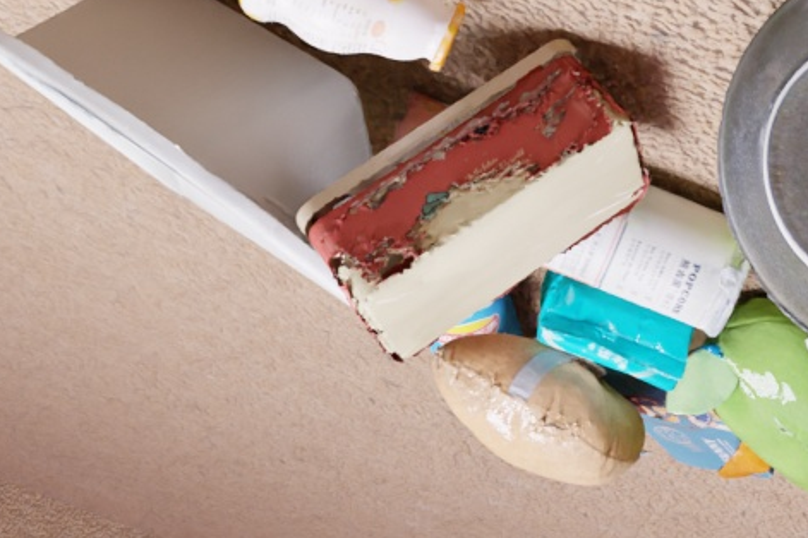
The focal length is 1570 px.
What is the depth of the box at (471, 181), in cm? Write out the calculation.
Opposite edges: (342, 292), (618, 106)
Physical span across the view ≈ 16.9 cm
Span in pixels = √((618 − 342)² + (292 − 106)²) = 333 px
Depth = focal length × physical span ÷ span in pixels = 1570 × 16.9 ÷ 333 = 79.7 cm
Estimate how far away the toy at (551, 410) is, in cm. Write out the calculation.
Opposite edges: (431, 361), (639, 456)
Physical span across the view ≈ 15.2 cm
Span in pixels = √((639 − 431)² + (456 − 361)²) = 229 px
Depth = focal length × physical span ÷ span in pixels = 1570 × 15.2 ÷ 229 = 104.2 cm
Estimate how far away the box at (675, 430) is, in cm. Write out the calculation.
Opposite edges: (604, 373), (772, 471)
Physical span across the view ≈ 14.0 cm
Span in pixels = √((772 − 604)² + (471 − 373)²) = 194 px
Depth = focal length × physical span ÷ span in pixels = 1570 × 14.0 ÷ 194 = 113.3 cm
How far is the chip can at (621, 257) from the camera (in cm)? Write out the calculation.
Opposite edges: (394, 130), (747, 279)
Physical span across the view ≈ 22.0 cm
Span in pixels = √((747 − 394)² + (279 − 130)²) = 383 px
Depth = focal length × physical span ÷ span in pixels = 1570 × 22.0 ÷ 383 = 90.2 cm
